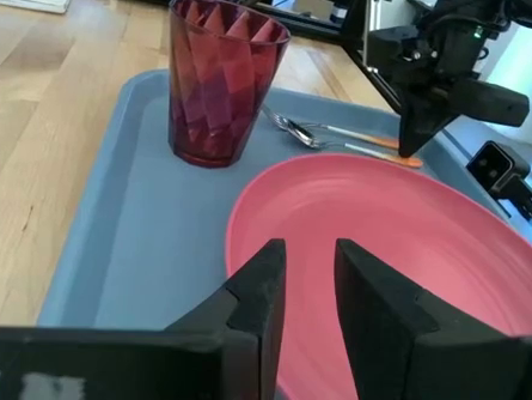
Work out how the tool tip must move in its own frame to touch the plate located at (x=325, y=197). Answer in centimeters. Move 3.4 cm right, 6.5 cm down and 21.3 cm forward.
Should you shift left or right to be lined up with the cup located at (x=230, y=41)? Left.
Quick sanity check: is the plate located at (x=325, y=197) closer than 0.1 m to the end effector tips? no
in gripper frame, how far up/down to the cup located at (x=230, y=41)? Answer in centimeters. The TCP, moving up or down in the gripper frame to center on the cup located at (x=230, y=41), needs to go 6.0 cm up.
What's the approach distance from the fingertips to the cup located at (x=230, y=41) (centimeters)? 18.2 cm in the pointing direction.
